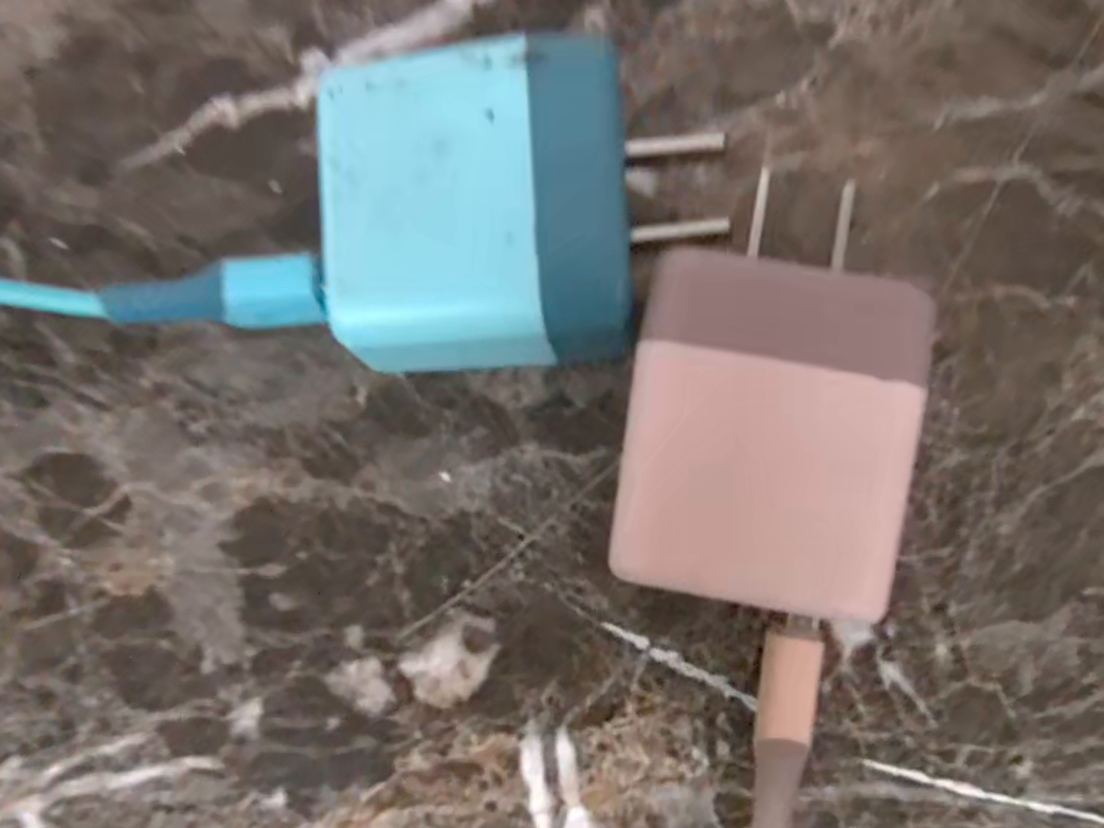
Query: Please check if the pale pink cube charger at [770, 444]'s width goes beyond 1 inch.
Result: Yes.
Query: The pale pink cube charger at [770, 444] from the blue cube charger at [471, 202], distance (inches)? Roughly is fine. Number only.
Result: 2
